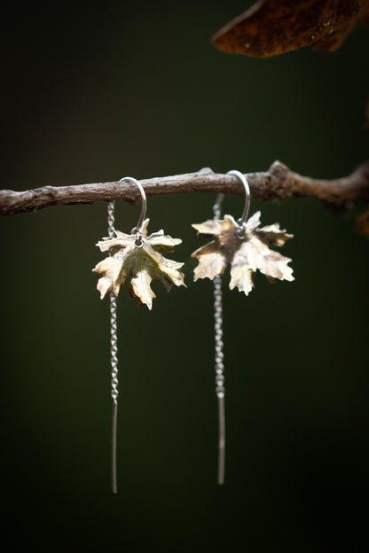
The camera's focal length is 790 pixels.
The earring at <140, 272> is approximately 0.7 inches in width.
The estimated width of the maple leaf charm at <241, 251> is 0.8 inches.
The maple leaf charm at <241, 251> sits 6.7 inches from the camera.
